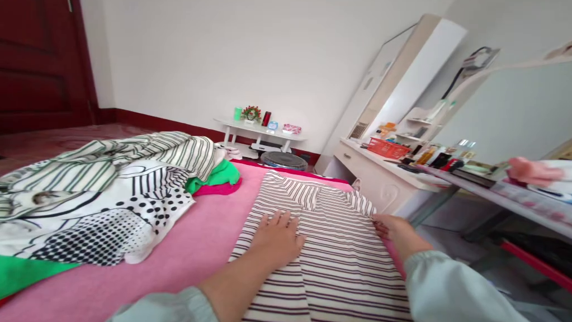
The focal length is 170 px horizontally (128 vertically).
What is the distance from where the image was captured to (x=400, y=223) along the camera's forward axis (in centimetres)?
34.5

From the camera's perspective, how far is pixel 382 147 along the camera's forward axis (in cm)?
107.6

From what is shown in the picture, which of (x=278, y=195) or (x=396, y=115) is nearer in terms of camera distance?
(x=278, y=195)

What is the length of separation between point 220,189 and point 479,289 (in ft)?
1.617

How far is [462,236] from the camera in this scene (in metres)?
0.728

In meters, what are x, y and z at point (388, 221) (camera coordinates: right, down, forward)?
(0.225, 0.176, 0.368)

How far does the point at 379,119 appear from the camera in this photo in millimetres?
1435

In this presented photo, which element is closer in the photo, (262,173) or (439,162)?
(262,173)

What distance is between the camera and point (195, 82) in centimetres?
190.3

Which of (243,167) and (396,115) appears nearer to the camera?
(243,167)

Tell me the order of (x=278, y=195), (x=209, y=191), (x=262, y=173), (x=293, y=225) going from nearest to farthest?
(x=293, y=225) → (x=209, y=191) → (x=278, y=195) → (x=262, y=173)

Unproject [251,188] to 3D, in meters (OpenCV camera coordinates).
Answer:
(-0.101, 0.108, 0.493)

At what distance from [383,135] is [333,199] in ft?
3.571

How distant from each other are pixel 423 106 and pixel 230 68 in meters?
1.869

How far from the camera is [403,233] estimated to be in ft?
1.045

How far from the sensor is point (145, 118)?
2.552 metres

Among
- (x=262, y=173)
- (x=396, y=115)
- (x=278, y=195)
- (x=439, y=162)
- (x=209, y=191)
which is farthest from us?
(x=396, y=115)

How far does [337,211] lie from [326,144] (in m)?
1.662

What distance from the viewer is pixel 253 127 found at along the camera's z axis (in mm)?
1959

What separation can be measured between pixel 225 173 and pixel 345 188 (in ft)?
1.467

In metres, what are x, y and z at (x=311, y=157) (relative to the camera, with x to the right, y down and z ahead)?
(0.356, -0.057, 2.369)

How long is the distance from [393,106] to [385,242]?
1.432m

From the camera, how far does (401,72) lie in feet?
4.272
